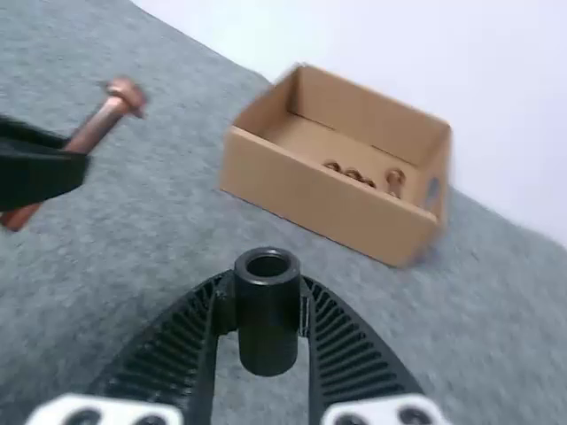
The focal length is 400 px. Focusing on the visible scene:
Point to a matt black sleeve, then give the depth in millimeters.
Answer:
(267, 310), 117 millimeters

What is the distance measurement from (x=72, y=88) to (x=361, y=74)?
0.319m

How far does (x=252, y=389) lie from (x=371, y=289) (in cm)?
13.2

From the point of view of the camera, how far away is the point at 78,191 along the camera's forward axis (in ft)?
1.066

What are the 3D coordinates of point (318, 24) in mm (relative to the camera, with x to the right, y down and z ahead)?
(31, -224, 476)

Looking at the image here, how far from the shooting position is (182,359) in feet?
0.295

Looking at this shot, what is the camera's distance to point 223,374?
254mm

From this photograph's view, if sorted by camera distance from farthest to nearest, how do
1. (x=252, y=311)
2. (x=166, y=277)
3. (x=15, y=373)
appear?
(x=166, y=277) → (x=15, y=373) → (x=252, y=311)

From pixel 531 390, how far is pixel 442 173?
19.6 cm

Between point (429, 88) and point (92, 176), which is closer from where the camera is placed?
point (92, 176)

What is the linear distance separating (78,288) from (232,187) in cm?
15.0

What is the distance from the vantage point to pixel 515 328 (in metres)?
0.345

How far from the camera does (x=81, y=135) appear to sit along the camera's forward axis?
0.159m

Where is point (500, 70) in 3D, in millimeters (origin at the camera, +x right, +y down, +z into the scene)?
(208, -143, 402)

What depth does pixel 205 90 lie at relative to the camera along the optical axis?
48.5 centimetres

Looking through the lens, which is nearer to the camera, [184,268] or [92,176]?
[184,268]

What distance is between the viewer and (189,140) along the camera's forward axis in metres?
0.409

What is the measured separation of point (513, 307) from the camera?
1.189ft
